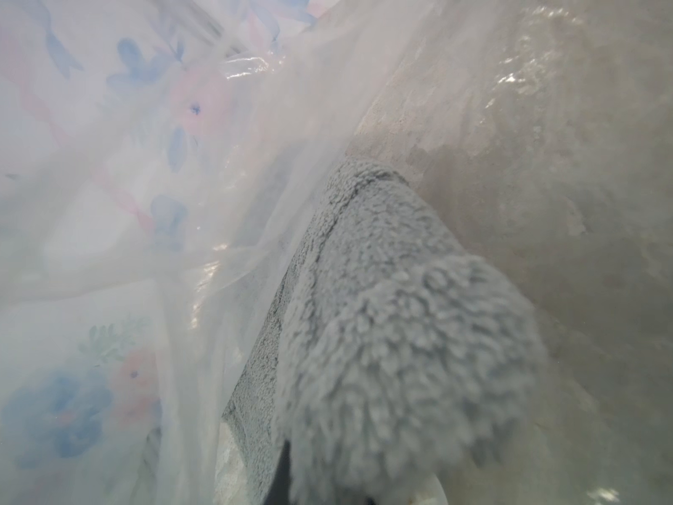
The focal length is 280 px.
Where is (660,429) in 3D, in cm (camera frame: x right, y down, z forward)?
(14.9, 7.6, 13.5)

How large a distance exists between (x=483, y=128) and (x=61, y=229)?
22.81 inches

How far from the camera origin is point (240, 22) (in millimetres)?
545

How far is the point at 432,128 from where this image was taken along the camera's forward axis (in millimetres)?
263

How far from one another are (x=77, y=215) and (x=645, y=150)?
0.647 metres

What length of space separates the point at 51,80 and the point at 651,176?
68.5 centimetres

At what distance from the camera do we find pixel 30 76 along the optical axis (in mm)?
396

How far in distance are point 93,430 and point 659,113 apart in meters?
0.757

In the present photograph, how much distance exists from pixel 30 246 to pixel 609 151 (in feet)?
2.145

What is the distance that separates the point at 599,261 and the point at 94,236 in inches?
24.43

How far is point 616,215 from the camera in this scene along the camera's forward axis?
0.540ft

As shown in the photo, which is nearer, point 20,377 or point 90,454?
point 20,377

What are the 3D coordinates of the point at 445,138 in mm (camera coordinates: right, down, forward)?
(95, -94, 251)

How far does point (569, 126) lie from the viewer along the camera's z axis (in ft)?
0.629

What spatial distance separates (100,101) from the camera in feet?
1.495

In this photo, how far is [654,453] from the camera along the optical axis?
135mm

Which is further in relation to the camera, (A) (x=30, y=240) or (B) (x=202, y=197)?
(B) (x=202, y=197)

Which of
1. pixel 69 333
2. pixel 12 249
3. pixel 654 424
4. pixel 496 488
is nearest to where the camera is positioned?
pixel 654 424

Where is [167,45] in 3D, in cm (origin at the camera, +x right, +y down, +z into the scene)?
(-32.1, -36.8, 52.7)

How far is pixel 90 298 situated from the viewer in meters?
0.454

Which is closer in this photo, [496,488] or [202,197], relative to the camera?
[496,488]

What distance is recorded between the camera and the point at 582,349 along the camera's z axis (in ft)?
0.523

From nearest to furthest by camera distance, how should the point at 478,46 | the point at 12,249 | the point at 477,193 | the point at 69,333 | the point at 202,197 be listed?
1. the point at 477,193
2. the point at 478,46
3. the point at 12,249
4. the point at 69,333
5. the point at 202,197
